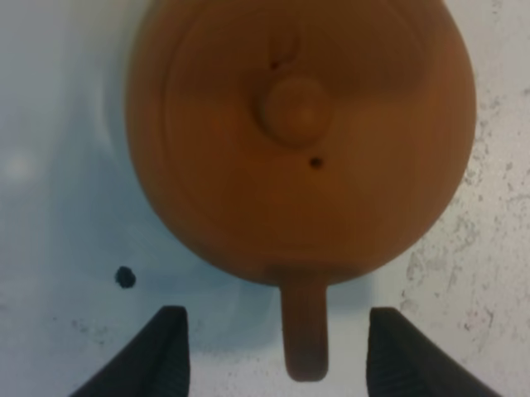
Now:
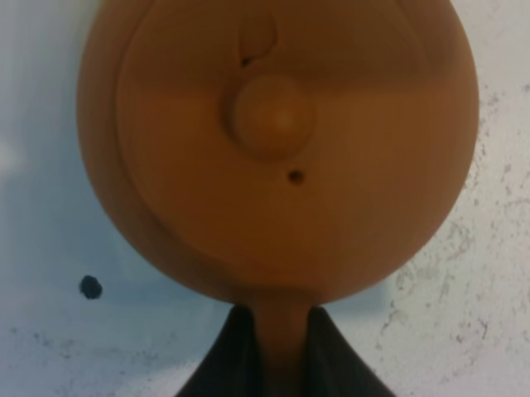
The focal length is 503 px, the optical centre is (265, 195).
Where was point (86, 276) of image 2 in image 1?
[121, 267]
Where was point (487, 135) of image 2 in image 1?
[489, 135]
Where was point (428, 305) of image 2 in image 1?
[437, 295]
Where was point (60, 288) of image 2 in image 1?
[97, 278]
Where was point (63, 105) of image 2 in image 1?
[103, 110]
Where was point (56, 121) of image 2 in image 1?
[97, 125]
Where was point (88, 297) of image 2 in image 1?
[122, 286]
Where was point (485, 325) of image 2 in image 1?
[491, 314]
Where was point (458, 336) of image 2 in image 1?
[466, 324]
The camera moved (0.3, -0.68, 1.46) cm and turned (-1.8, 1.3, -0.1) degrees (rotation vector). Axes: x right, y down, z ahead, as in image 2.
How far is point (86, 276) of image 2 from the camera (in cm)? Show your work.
Match in image 1: (121, 267)
Lens distortion: small
Without the rotation = (121, 267) rotated by (1.8, -1.3, 0.1) degrees = (109, 251)
Shift in y = 251 - 276 = -25 px
Pixels from centre = 251 - 195 = 56 px
Depth = (focal length × move down - pixels from centre × move ahead) / shift = (503 × (-0.68) - 56 × 1.46) / (-25) = (-342.04 - 81.76) / (-25) = -423.8 / (-25) = 17.0 cm
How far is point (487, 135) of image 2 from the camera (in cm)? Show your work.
Match in image 1: (489, 135)
Lens distortion: small
Without the rotation = (489, 135) rotated by (1.8, -1.3, 0.1) degrees = (476, 120)
Shift in y = 120 - 135 = -15 px
Pixels from centre = 120 - 195 = -75 px
Depth = (focal length × move down - pixels from centre × move ahead) / shift = (503 × (-0.68) - (-75) × 1.46) / (-15) = (-342.04 - (-109.5)) / (-15) = -232.54 / (-15) = 15.5 cm
